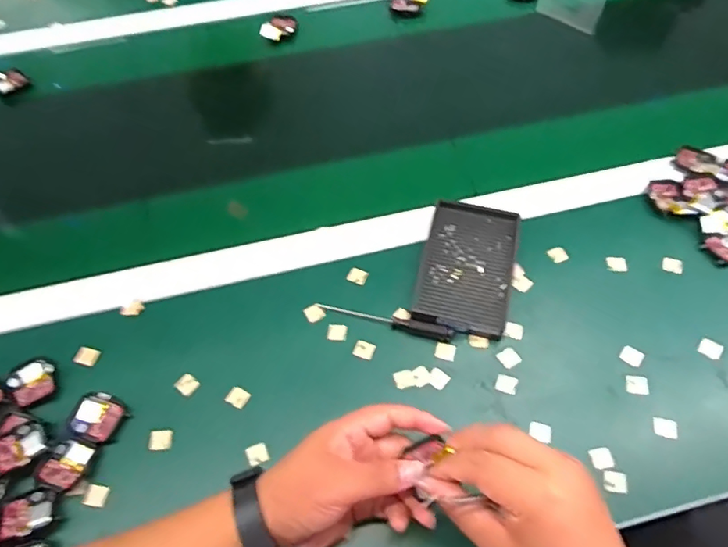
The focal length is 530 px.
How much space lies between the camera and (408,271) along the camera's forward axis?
1.728 ft

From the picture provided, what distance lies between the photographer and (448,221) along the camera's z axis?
547 millimetres

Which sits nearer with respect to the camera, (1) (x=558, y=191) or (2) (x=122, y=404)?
(2) (x=122, y=404)

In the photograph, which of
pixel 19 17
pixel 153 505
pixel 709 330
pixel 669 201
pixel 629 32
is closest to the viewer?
pixel 153 505

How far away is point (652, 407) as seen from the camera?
1.530ft

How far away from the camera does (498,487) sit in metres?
0.310

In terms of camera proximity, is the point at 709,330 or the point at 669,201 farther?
the point at 669,201

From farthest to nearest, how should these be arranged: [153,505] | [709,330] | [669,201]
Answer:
[669,201] > [709,330] > [153,505]

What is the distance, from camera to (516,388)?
0.476 m

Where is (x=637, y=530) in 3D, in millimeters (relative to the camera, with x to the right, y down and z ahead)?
(220, 208, 425)

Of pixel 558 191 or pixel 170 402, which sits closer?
pixel 170 402

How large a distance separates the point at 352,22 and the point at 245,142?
51.4cm

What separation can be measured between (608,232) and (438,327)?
21.9 cm

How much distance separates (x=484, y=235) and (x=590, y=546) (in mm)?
311

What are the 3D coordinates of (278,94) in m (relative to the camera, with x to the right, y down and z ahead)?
(-0.194, -0.406, 1.191)

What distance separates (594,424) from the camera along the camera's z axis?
46.0cm

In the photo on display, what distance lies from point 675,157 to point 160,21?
74.1 cm

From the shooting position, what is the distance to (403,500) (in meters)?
0.392

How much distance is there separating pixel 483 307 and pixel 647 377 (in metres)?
0.157

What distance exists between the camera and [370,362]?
49.1 cm

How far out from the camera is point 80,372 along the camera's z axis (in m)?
0.491

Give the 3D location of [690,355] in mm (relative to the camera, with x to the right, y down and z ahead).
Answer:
(306, 77, 493)

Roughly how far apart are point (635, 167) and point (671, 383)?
10.11 inches
